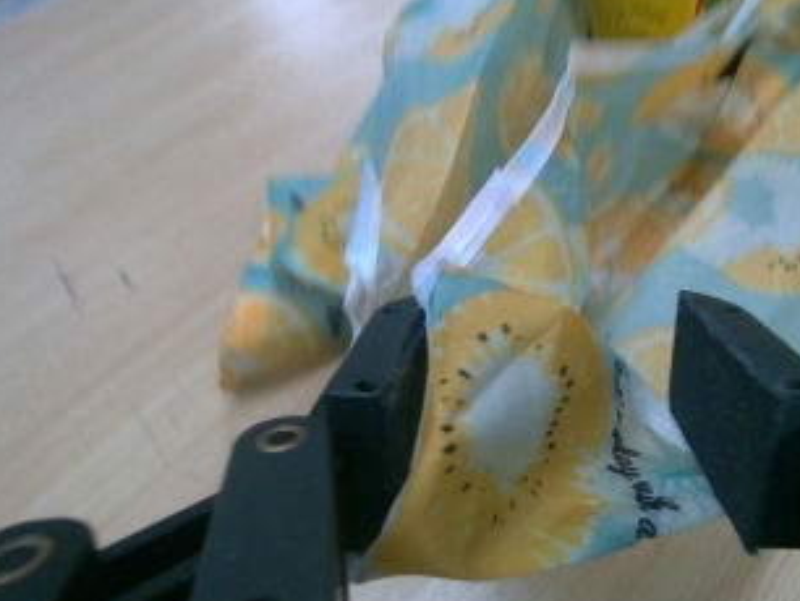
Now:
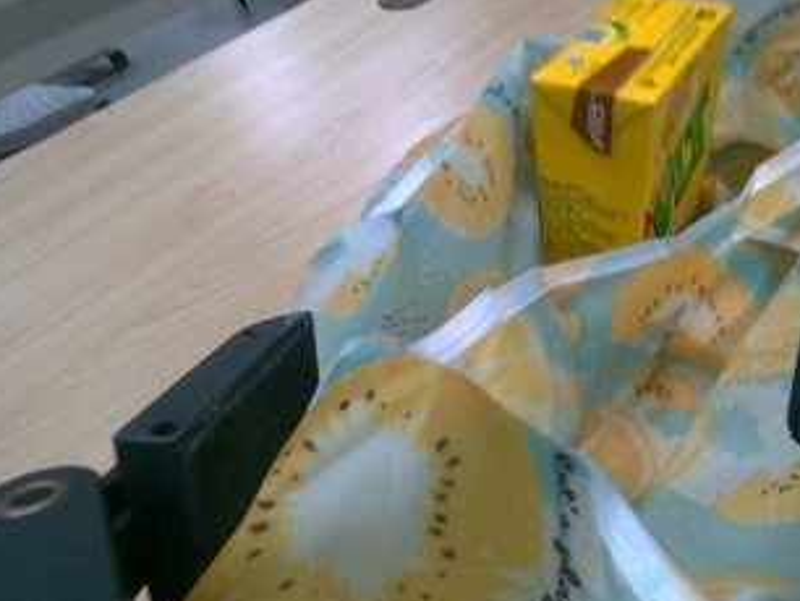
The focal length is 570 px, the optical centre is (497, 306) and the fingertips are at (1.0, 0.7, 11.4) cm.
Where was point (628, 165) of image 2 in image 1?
out of view
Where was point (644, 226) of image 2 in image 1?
out of view
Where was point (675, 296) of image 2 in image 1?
[714, 91]
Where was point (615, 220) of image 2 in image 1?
out of view
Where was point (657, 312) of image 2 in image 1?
[696, 108]
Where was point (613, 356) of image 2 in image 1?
[651, 151]
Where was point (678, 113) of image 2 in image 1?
out of view
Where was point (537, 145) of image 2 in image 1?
out of view
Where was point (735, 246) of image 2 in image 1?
[776, 36]
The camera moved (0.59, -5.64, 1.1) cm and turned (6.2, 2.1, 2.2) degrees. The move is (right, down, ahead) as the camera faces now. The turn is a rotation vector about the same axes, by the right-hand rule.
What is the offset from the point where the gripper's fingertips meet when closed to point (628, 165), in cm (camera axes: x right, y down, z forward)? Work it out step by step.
Match in image 1: out of view, so can't triangulate
Depth ≈ 17.5 cm
Right of the camera = (x − centre x) × depth / focal length = (628 − 497) × 17.5 / 570 = 4.0 cm
Down from the camera = (y − centre y) × depth / focal length = (165 − 306) × 17.5 / 570 = -4.3 cm
Offset = (right, down, depth) − fingertips = (4.0, -4.3, 17.5) − (1.0, 0.7, 11.4) = (3.0, -5.0, 6.1) cm
Between the fingers? no
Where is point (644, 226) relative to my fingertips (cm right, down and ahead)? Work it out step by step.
Match in image 1: out of view, so can't triangulate
Depth ≈ 19.0 cm
Right of the camera = (x − centre x) × depth / focal length = (644 − 497) × 19.0 / 570 = 4.9 cm
Down from the camera = (y − centre y) × depth / focal length = (226 − 306) × 19.0 / 570 = -2.7 cm
Offset = (right, down, depth) − fingertips = (4.9, -2.7, 19.0) − (1.0, 0.7, 11.4) = (3.9, -3.4, 7.6) cm
Between the fingers? no
